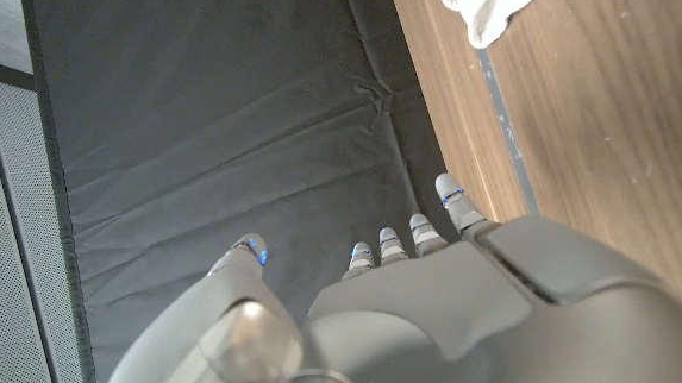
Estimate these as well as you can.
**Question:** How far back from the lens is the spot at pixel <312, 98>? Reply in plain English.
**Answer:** That's 20.9 in.

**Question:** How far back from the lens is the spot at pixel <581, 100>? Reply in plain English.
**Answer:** That's 5.8 in.

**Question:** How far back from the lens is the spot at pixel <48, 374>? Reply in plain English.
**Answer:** That's 23.7 in.

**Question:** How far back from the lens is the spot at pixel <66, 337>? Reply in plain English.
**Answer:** That's 23.6 in.

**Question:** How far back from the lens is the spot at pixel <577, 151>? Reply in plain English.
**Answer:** That's 6.4 in.

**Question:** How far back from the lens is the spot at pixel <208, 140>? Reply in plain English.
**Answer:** That's 22.5 in.

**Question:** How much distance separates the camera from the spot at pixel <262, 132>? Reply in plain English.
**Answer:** About 21.6 in from the camera.

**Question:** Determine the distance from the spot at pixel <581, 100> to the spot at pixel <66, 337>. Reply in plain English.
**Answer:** The distance is about 36.7 in.

